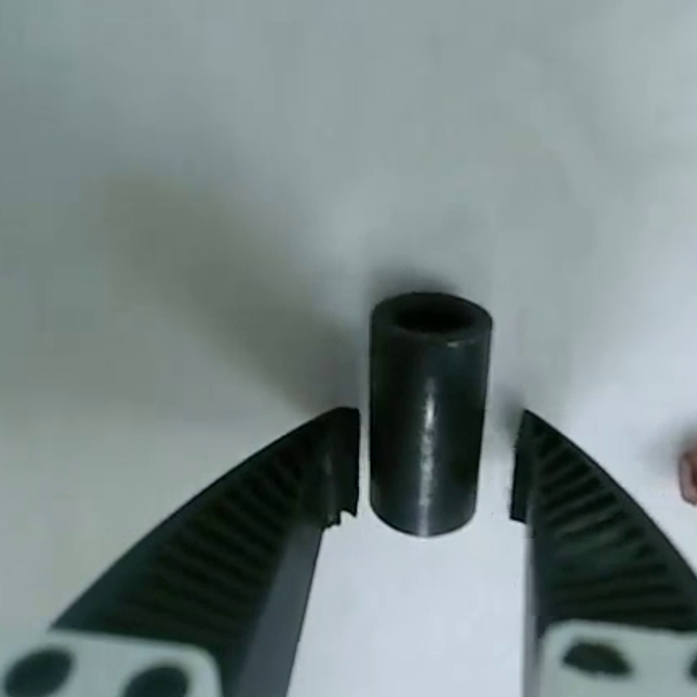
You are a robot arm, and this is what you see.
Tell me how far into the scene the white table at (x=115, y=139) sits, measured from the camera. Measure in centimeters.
10.5 centimeters
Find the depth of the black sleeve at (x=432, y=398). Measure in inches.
4.3 inches
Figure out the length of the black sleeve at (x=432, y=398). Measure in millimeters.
41 millimeters
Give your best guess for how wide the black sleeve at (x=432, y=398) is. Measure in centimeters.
1.9 centimeters
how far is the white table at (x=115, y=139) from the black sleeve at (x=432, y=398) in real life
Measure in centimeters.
5.9 centimeters
